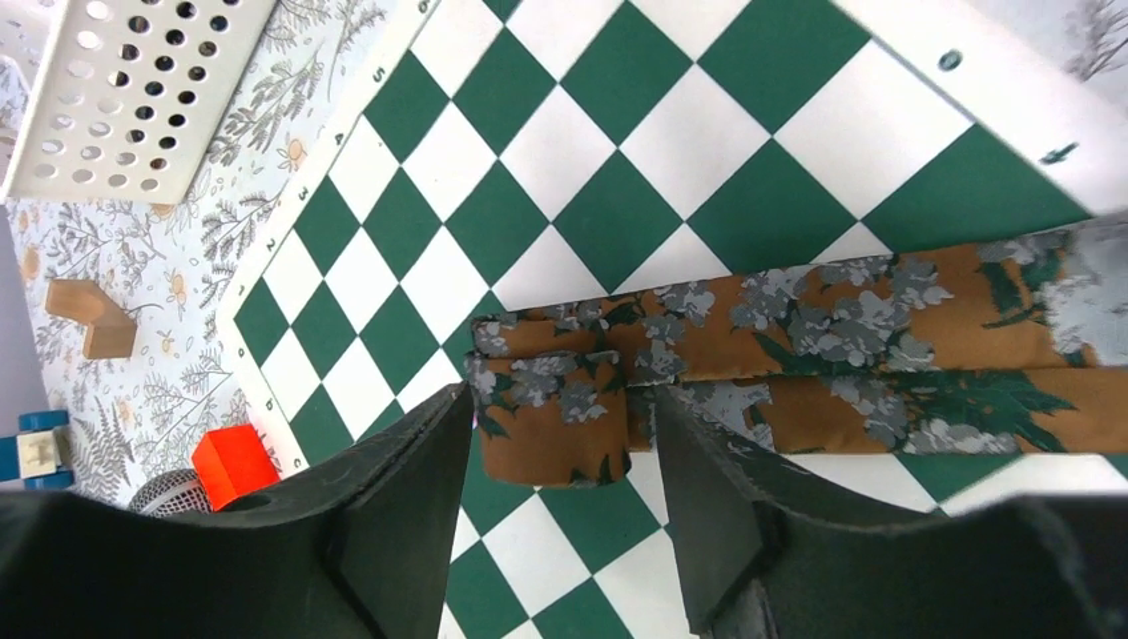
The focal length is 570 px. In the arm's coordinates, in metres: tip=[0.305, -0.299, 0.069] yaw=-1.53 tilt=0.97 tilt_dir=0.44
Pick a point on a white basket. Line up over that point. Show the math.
White basket: at (142, 63)
Going straight down, the gripper lands at: (598, 388)
Error right in the image: about -0.241 m
Error up in the image: about 0.144 m
Image right, in the arm's axes = (cos(yaw), sin(yaw)) = (cos(-1.53), sin(-1.53)) = (0.041, -0.999)
Image up, in the arm's axes = (-sin(yaw), cos(yaw)) = (0.999, 0.041)
Move = error right * image right + error up * image up = -0.241 * (0.041, -0.999) + 0.144 * (0.999, 0.041) = (0.134, 0.247) m
New position = tip + move = (0.305, -0.299) + (0.134, 0.247) = (0.439, -0.052) m
Length of the move = sqrt(0.134^2 + 0.247^2) = 0.281 m
Lined up before moving (within 0.02 m)? 0.281 >= 0.02, so no
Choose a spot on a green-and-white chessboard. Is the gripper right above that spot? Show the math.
Green-and-white chessboard: at (593, 147)
Going straight down, the gripper lands at: (598, 388)
Error right in the image: about -0.019 m
Error up in the image: about 0.083 m
Image right, in the arm's axes = (cos(yaw), sin(yaw)) = (cos(-1.53), sin(-1.53)) = (0.041, -0.999)
Image up, in the arm's axes = (-sin(yaw), cos(yaw)) = (0.999, 0.041)
Move = error right * image right + error up * image up = -0.019 * (0.041, -0.999) + 0.083 * (0.999, 0.041) = (0.082, 0.022) m
New position = tip + move = (0.305, -0.299) + (0.082, 0.022) = (0.387, -0.277) m
Length of the move = sqrt(0.082^2 + 0.022^2) = 0.085 m
Lined up (within 0.02 m)? 0.085 >= 0.02, so no
